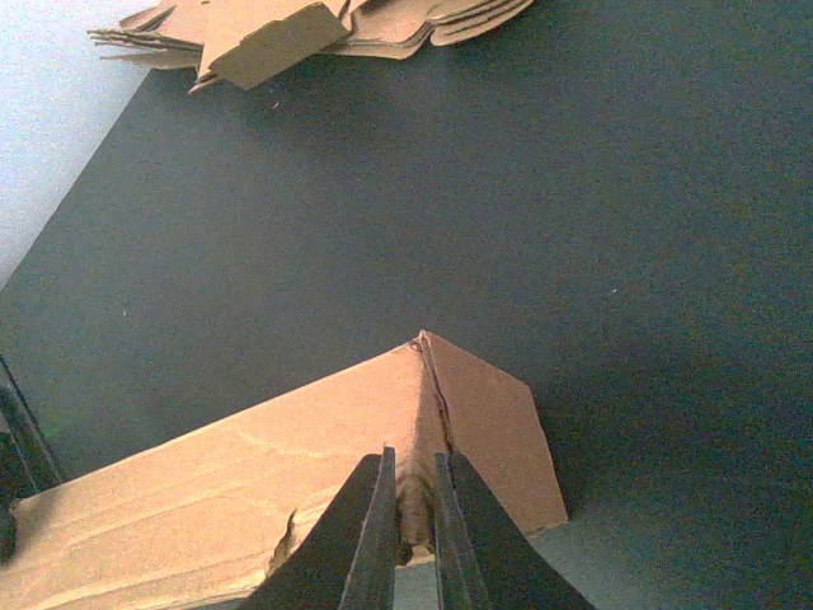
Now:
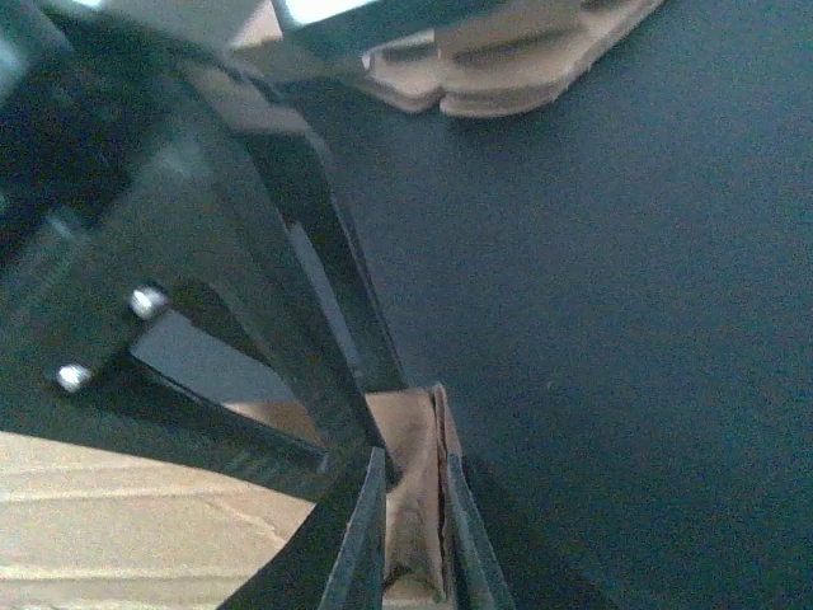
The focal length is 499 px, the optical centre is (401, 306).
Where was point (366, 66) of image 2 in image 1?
[348, 28]
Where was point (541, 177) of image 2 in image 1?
[554, 75]
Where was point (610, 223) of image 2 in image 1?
[640, 96]
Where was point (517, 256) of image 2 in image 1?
[548, 165]
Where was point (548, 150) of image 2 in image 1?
[554, 44]
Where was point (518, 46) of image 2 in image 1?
out of view
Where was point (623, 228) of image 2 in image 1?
[655, 97]
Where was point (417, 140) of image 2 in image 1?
[418, 84]
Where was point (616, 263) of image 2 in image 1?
[657, 137]
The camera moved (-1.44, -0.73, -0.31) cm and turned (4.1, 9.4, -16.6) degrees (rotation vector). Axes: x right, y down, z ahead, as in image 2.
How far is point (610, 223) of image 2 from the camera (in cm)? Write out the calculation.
Match in image 1: (640, 96)
Lens distortion: small
Corrected for the turn = (640, 96) rotated by (-4.1, -9.4, 16.6) degrees = (583, 207)
Shift in x = 583 - 610 = -27 px
Pixels from centre = 583 - 401 = 182 px
Depth = (focal length * move right - pixels from centre * move ahead) / shift = (499 * (-1.44) - 182 * (-0.31)) / (-27) = (-718.56 - (-56.42)) / (-27) = -662.14 / (-27) = 24.5 cm
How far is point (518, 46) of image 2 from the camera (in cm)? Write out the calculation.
Match in image 1: out of view, so can't triangulate
Estimated depth ~ 33.0 cm
